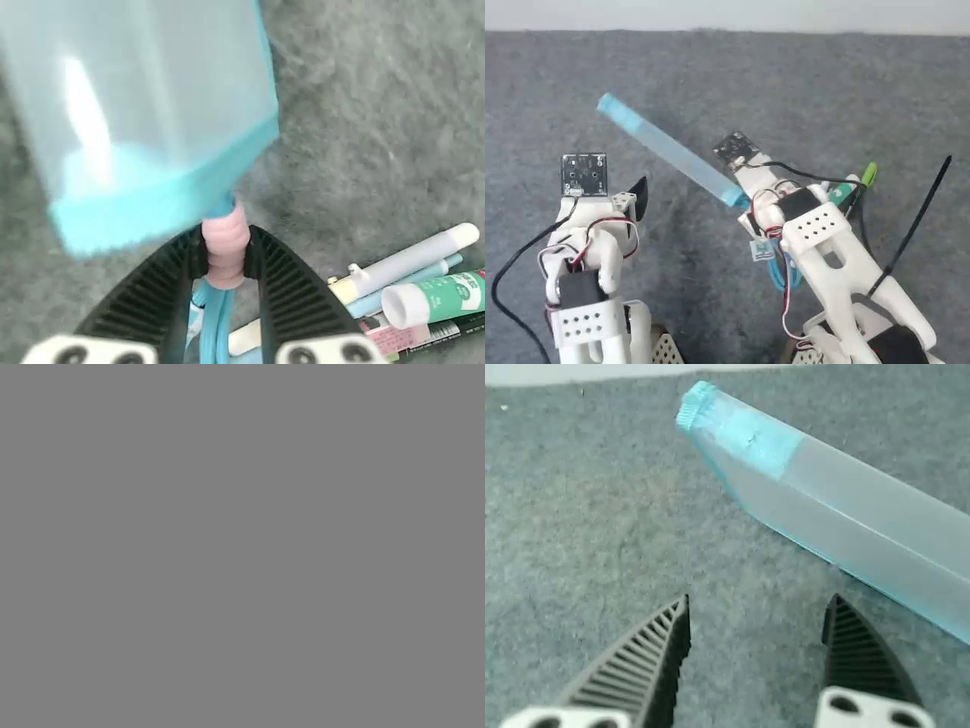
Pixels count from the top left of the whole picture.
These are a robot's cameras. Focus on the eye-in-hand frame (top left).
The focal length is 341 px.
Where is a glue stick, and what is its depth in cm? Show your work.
Position in the image: (439, 296)
Edges: (430, 278), (438, 320)
Size in pixels = sqrt((438 - 430)**2 + (320 - 278)**2) = 43 px
Actual size ~ 2.1 cm
Depth = focal length * actual size / size in pixels = 341 * 2.1 / 43 = 16.7 cm
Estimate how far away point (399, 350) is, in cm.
18.2
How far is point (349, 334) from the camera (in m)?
0.08
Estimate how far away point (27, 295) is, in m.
0.17
